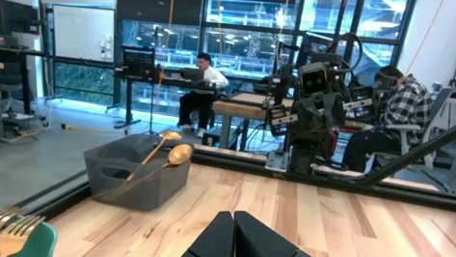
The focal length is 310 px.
Lining up the fingers on the teal bin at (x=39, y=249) means moving them 6.6 in to the left and 4.6 in down.
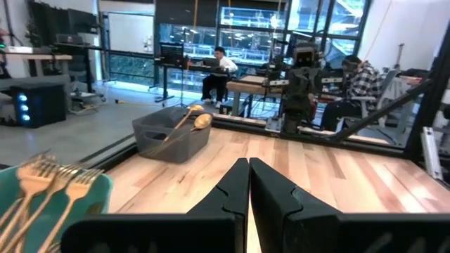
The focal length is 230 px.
Lining up the fingers on the gold fork at (x=79, y=187) means moving them 7.4 in to the left and 4.0 in down.
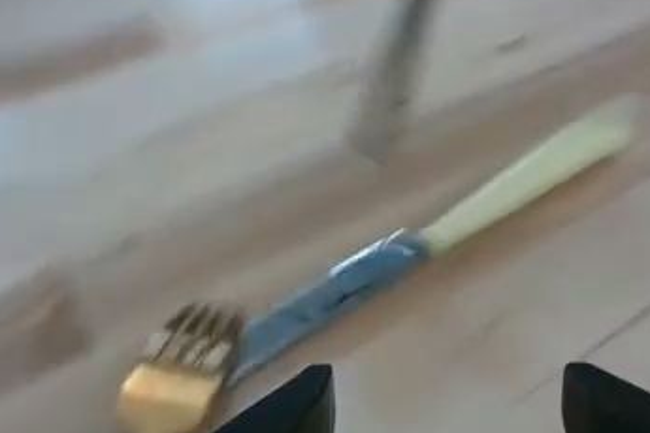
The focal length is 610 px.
Lining up the fingers on the cream-handled knife at (x=596, y=136) means moving them 3.2 in to the right and 1.0 in up.
